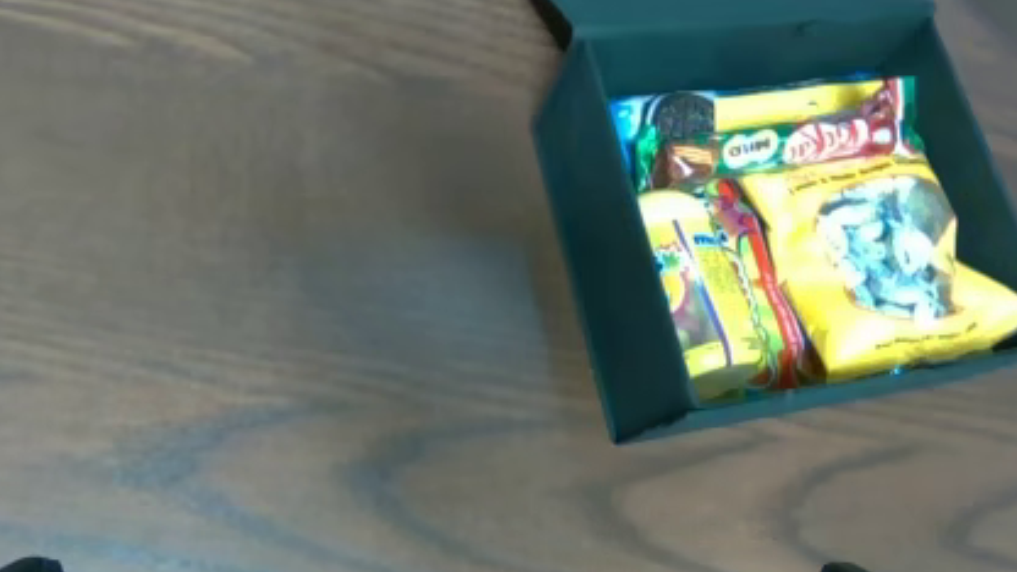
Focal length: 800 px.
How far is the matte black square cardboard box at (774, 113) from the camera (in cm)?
41.5
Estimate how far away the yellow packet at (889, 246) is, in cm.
39.3
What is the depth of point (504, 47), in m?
0.455
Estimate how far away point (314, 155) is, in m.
0.416
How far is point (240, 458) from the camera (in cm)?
36.3
